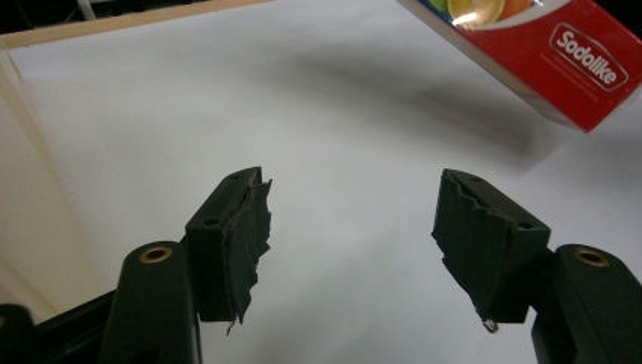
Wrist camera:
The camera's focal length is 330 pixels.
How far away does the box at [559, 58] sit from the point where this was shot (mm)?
That's 189 mm.
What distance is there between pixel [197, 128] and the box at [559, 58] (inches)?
About 9.6 in apart.
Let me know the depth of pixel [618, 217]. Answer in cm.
I'd estimate 21.5 cm.
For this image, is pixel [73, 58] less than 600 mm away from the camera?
Yes.
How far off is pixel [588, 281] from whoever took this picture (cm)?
Its depth is about 6.0 cm.
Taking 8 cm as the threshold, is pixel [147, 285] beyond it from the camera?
No.
